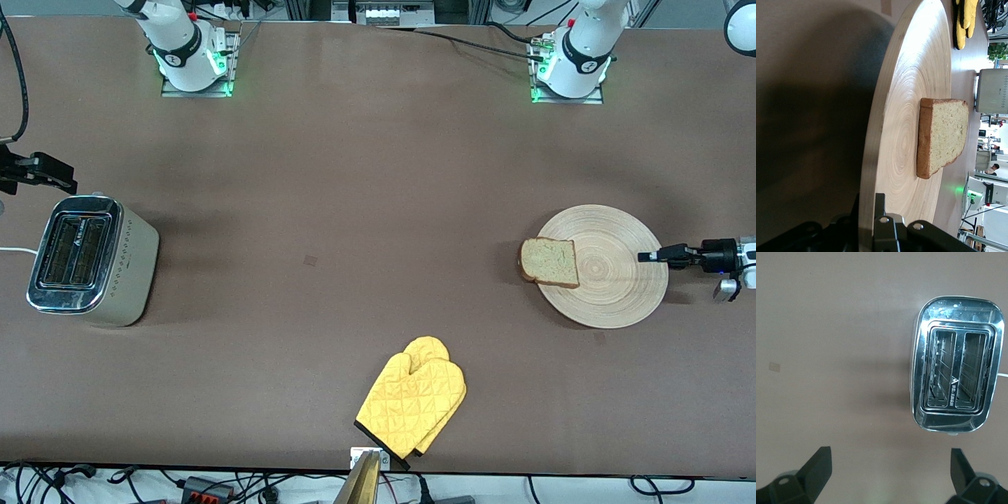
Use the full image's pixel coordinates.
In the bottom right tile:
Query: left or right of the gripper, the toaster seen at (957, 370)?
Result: right
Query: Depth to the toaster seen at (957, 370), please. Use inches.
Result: 14.4 in
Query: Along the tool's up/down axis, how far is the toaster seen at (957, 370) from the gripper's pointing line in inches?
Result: 2.0 in up
